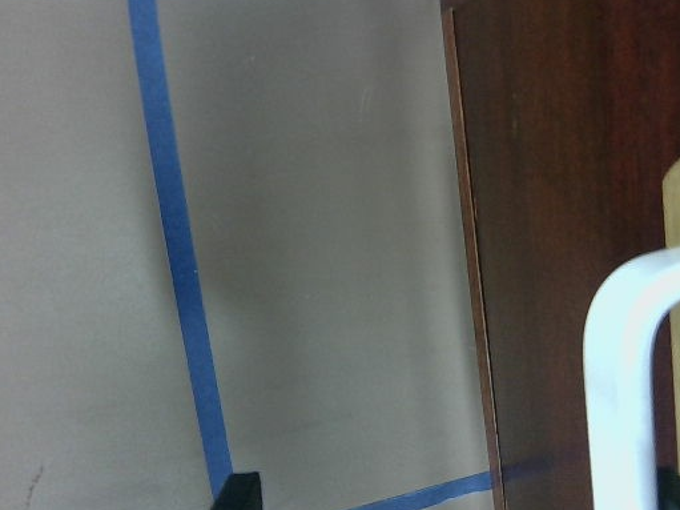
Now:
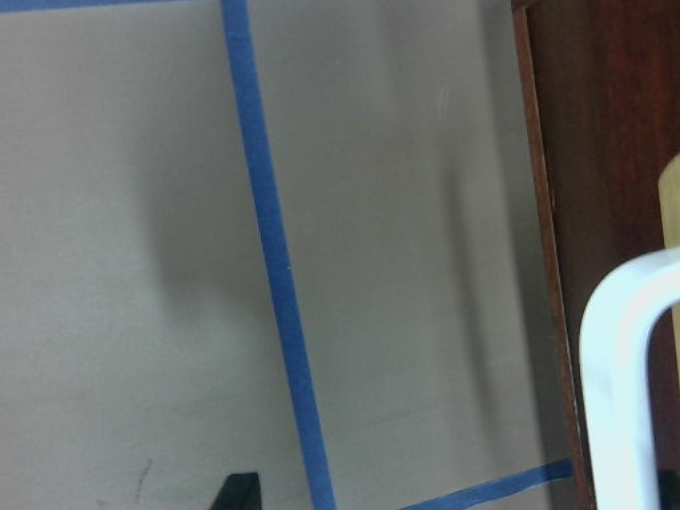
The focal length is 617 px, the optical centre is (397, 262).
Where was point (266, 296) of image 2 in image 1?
[171, 299]
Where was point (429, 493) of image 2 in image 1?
[341, 504]
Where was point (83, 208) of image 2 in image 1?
out of view
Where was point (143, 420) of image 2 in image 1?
[34, 425]
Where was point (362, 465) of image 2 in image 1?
[271, 475]
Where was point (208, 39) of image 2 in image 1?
[111, 28]
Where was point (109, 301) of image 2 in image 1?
out of view
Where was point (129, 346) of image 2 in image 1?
[20, 348]
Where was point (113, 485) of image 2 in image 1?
[1, 492]
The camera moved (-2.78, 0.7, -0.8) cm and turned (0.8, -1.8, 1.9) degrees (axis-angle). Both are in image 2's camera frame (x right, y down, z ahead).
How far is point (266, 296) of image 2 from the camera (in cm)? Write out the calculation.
In image 1: (171, 299)
Lens distortion: small
Corrected for the turn = (171, 299) rotated by (-0.8, 1.8, -1.9) degrees = (194, 314)
Shift in x = 194 - 266 = -72 px
Pixels from centre = 194 - 397 = -203 px
Depth = (focal length * move right - pixels from centre * move ahead) / shift = (617 * (-2.78) - (-203) * (-0.8)) / (-72) = (-1715.26 - 162.4) / (-72) = -1877.66 / (-72) = 26.1 cm
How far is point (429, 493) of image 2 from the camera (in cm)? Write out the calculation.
In image 1: (341, 504)
Lens distortion: small
Corrected for the turn = (341, 504) rotated by (-0.8, 1.8, -1.9) degrees = (368, 515)
Shift in x = 368 - 429 = -61 px
Pixels from centre = 368 - 397 = -29 px
Depth = (focal length * move right - pixels from centre * move ahead) / shift = (617 * (-2.78) - (-29) * (-0.8)) / (-61) = (-1715.26 - 23.2) / (-61) = -1738.46 / (-61) = 28.5 cm
